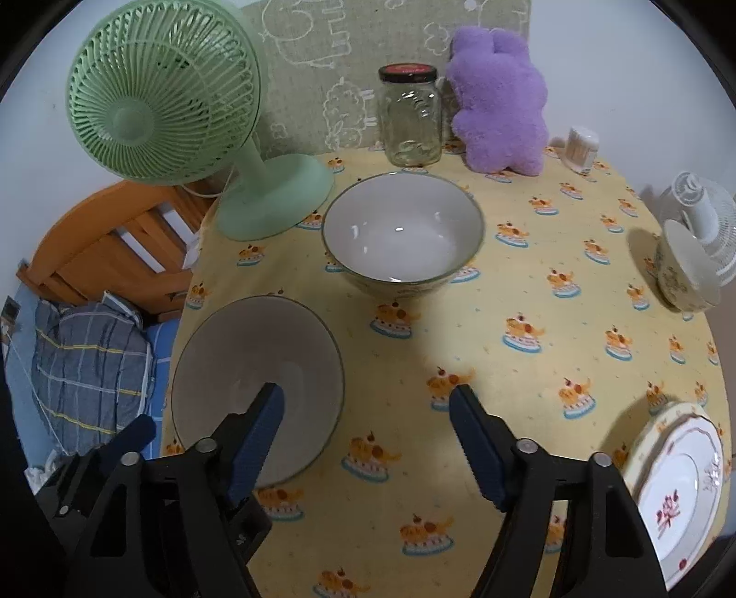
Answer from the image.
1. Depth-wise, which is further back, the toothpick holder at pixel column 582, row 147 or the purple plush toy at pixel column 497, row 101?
toothpick holder
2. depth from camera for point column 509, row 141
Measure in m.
0.274
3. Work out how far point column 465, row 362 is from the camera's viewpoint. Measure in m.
0.217
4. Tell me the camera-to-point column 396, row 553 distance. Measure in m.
0.153
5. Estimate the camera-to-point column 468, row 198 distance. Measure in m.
0.210
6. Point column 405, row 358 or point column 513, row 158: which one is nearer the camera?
point column 405, row 358
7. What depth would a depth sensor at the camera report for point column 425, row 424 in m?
0.199
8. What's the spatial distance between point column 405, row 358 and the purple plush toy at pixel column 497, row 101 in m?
0.321
